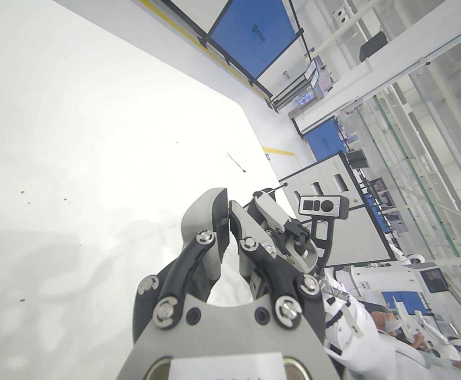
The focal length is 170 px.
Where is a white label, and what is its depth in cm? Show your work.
Location: (258, 366)
Opposite edges: (170, 366), (283, 366)
Apparent span = 283 - 170 = 113 px
Physical span ~ 3.3 cm
Depth = focal length * physical span / apparent span = 170 * 3.3 / 113 = 5.0 cm
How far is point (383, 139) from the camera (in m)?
3.312
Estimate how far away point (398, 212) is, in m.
3.387
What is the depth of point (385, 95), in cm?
303.9
